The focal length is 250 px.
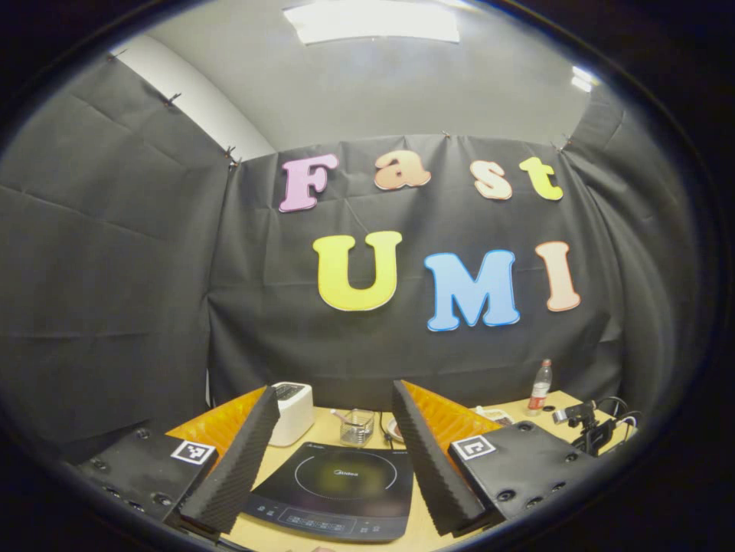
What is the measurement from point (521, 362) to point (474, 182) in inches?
35.44

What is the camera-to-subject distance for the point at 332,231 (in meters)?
1.014

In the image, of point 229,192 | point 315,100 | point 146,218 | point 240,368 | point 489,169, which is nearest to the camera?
point 146,218

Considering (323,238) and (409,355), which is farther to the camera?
(323,238)

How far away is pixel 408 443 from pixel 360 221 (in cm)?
98.5

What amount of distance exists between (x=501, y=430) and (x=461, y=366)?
2.873 ft

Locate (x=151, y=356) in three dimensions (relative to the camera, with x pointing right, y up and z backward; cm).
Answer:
(-77.2, -33.9, -58.8)

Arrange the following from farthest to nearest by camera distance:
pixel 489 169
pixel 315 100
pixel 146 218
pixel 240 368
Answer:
pixel 315 100, pixel 489 169, pixel 240 368, pixel 146 218

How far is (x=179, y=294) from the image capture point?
78.6 cm

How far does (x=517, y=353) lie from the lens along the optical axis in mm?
800

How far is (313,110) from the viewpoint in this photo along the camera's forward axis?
1994mm

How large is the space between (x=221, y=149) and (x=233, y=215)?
1.918 feet

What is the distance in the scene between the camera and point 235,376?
0.893 metres

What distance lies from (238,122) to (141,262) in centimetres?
211.6

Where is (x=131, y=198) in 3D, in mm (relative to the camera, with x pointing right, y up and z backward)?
(-871, 350, -552)

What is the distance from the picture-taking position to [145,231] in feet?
2.086

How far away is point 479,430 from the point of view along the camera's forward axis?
0.266 ft

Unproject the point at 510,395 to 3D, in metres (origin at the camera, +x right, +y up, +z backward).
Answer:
(0.607, -0.533, -0.757)

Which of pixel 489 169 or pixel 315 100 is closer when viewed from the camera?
pixel 489 169

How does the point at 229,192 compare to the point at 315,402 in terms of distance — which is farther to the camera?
the point at 229,192

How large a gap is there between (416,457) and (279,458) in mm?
652

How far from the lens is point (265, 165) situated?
1.191 m

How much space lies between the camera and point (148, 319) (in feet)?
2.011
